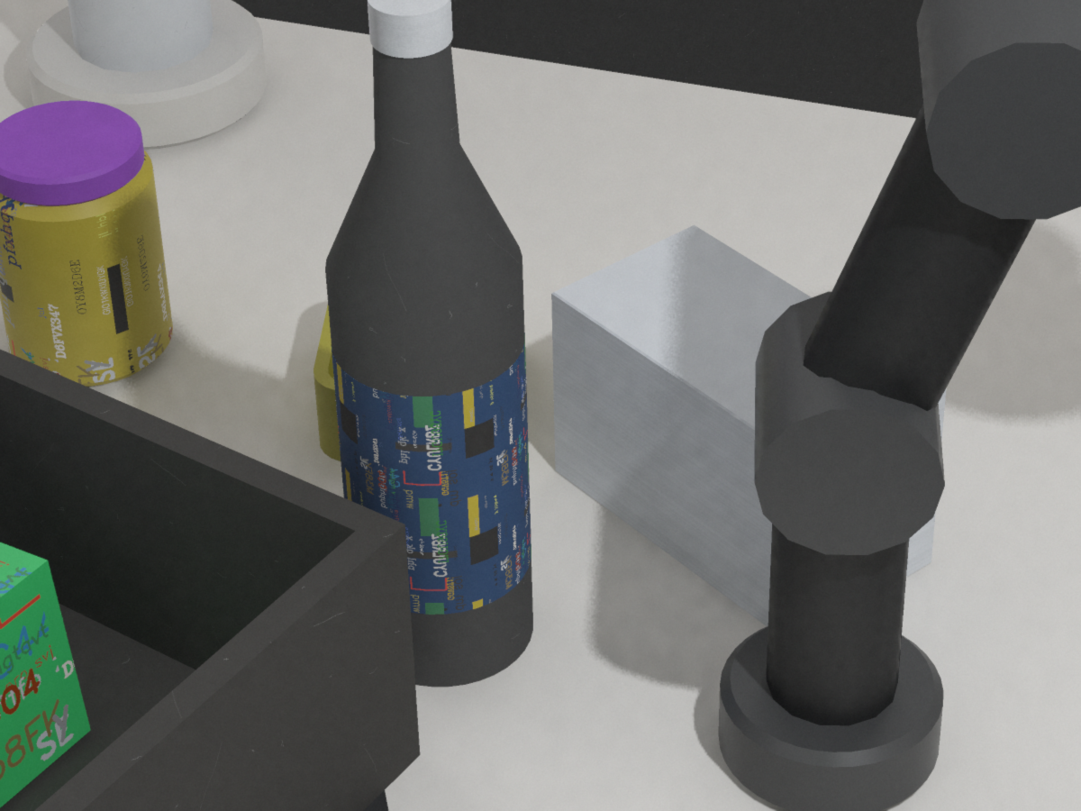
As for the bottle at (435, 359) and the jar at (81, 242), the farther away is the jar.
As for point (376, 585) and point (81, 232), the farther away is point (81, 232).
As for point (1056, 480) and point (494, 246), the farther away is point (1056, 480).
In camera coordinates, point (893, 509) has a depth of 38.0 inches.
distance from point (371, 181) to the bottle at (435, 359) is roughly 2.8 inches
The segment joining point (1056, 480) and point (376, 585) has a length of 14.2 inches.
